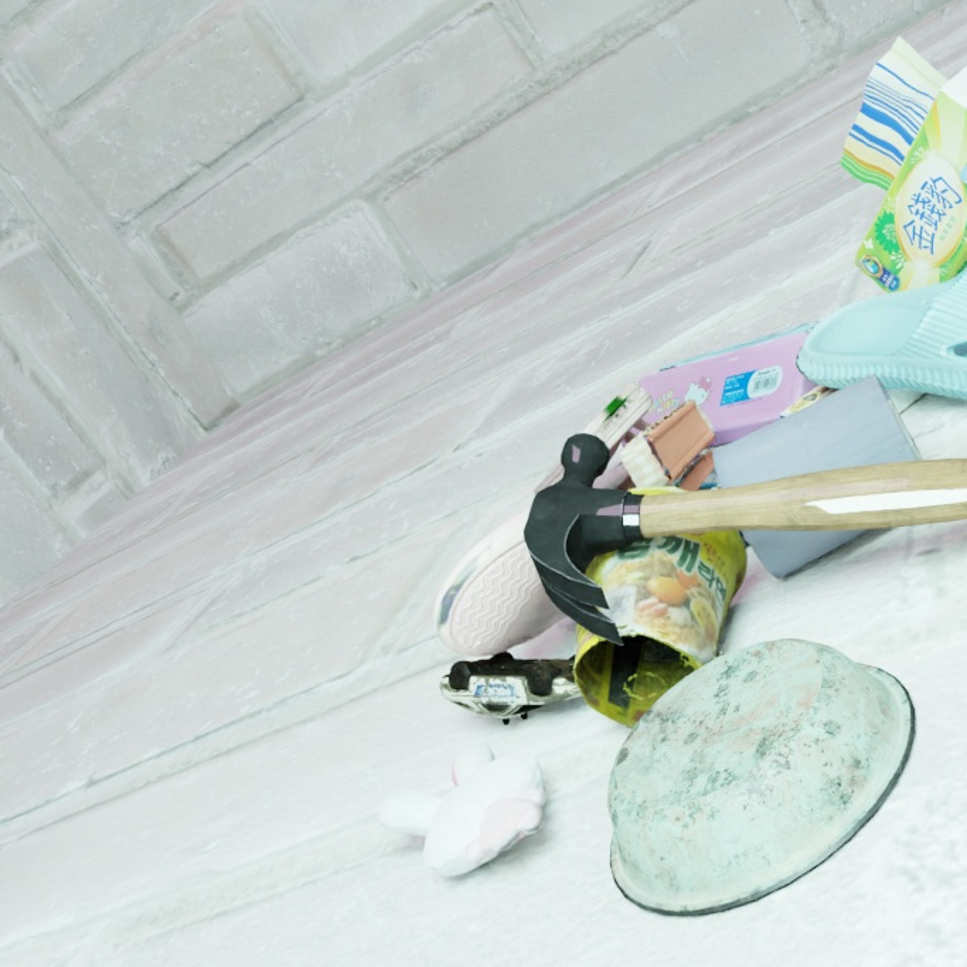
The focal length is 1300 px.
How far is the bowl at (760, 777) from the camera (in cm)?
58.6
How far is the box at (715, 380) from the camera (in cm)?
104.9
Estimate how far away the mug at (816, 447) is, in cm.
76.4
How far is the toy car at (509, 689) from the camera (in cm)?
77.2
